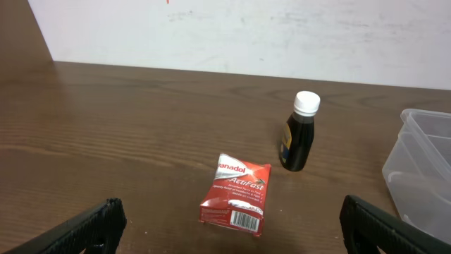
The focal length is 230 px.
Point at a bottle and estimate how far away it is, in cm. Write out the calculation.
Pixel: (298, 134)
Endpoints: (285, 126), (313, 135)
Size in pixels = √((313 − 285)² + (135 − 126)²) = 29 px
True size ≈ 3.7 cm
Distance from the camera = focal length × true size / size in pixels = 230 × 3.7 / 29 = 29.3 cm
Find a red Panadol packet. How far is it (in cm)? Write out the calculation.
Pixel: (232, 205)
Endpoints: (228, 227), (244, 161)
Size in pixels = √((244 − 228)² + (227 − 161)²) = 68 px
True size ≈ 7.8 cm
Distance from the camera = focal length × true size / size in pixels = 230 × 7.8 / 68 = 26.4 cm
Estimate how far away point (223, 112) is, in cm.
45.0
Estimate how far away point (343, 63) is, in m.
0.545
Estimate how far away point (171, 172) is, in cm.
32.2
